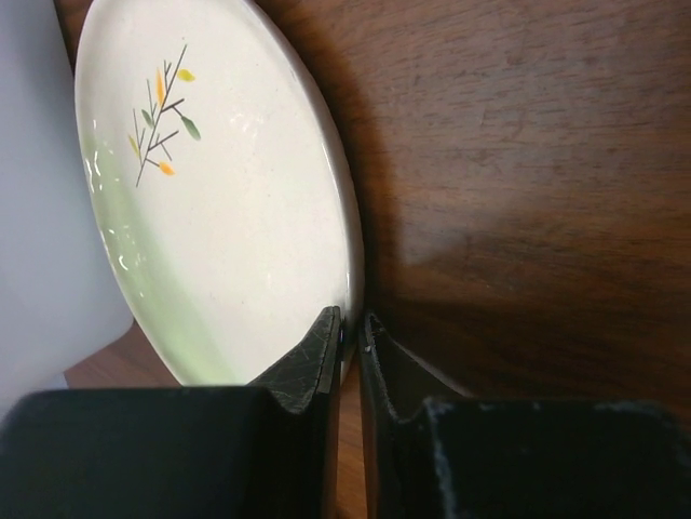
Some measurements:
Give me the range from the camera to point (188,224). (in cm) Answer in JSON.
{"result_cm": 20.4}
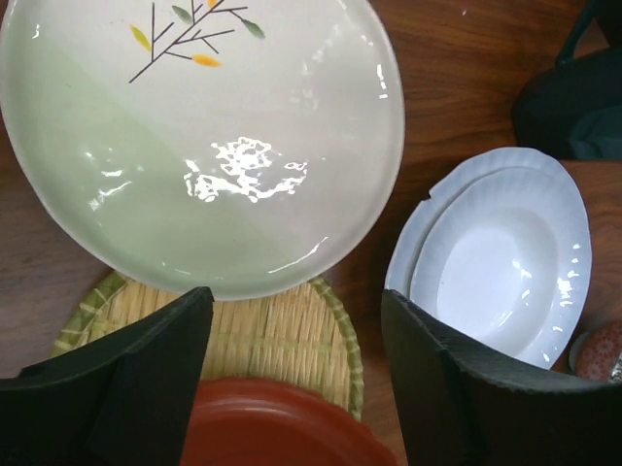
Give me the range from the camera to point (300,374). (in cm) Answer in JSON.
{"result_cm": 24.9}
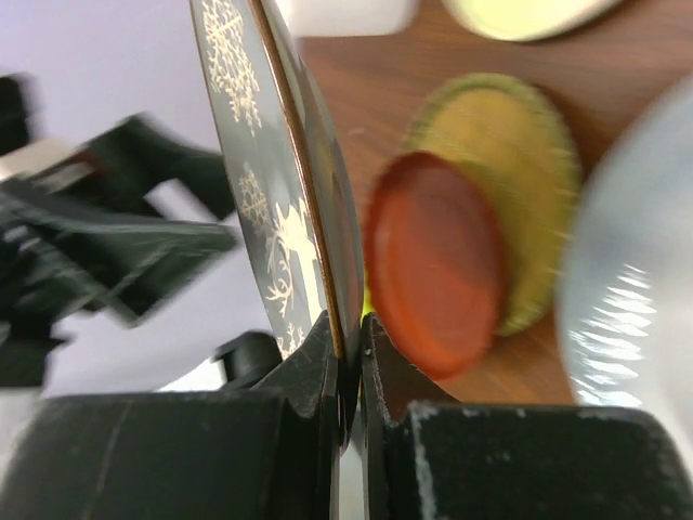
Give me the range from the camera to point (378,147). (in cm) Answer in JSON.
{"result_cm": 44.1}
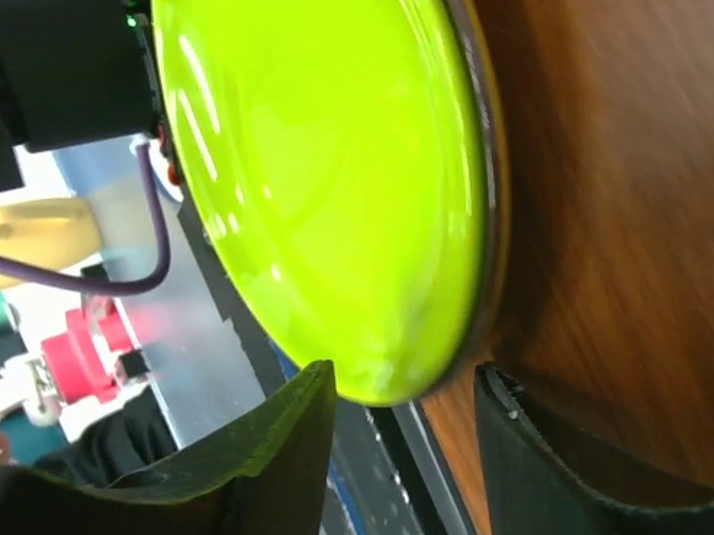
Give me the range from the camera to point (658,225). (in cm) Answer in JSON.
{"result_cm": 9.7}
